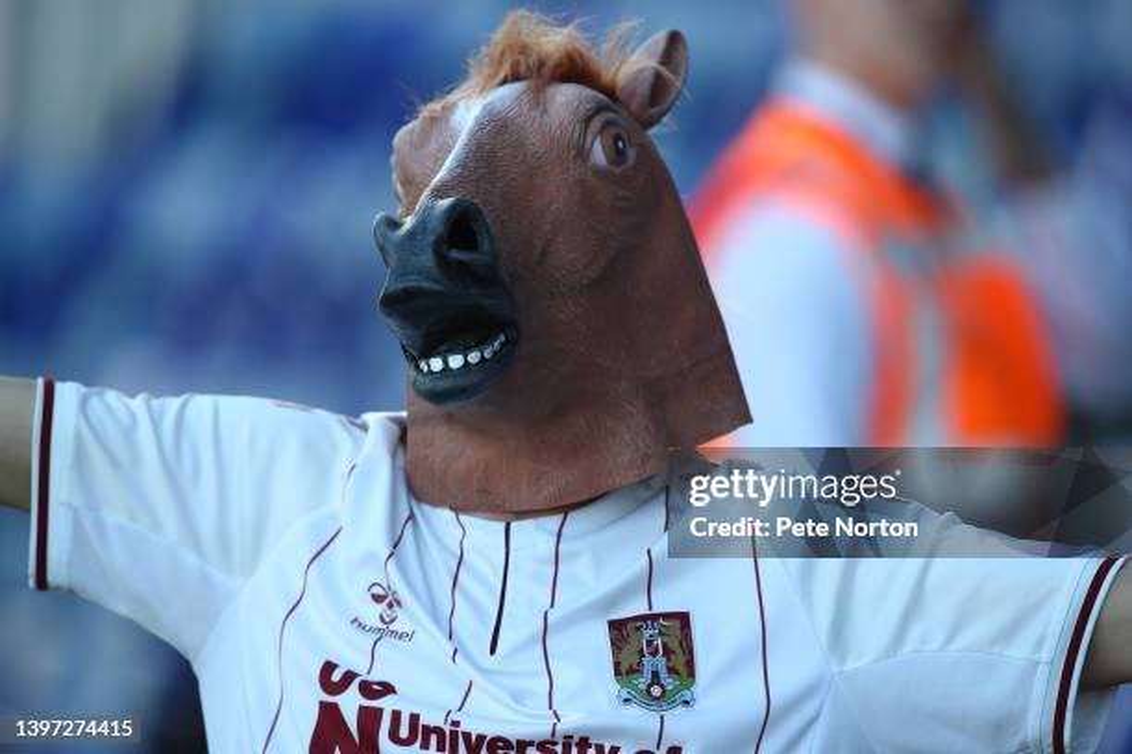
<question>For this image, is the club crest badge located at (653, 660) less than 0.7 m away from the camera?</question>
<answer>no</answer>
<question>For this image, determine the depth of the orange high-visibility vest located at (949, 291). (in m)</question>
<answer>2.11 m</answer>
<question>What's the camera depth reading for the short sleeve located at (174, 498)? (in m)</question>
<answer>1.79 m</answer>
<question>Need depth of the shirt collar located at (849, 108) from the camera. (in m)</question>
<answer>2.15 m</answer>
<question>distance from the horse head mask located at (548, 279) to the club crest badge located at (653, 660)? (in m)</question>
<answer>0.30 m</answer>
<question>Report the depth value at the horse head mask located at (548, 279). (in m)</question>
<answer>1.70 m</answer>
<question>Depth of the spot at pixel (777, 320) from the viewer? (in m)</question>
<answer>2.09 m</answer>
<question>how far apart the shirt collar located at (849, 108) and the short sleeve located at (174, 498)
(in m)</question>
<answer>0.78 m</answer>
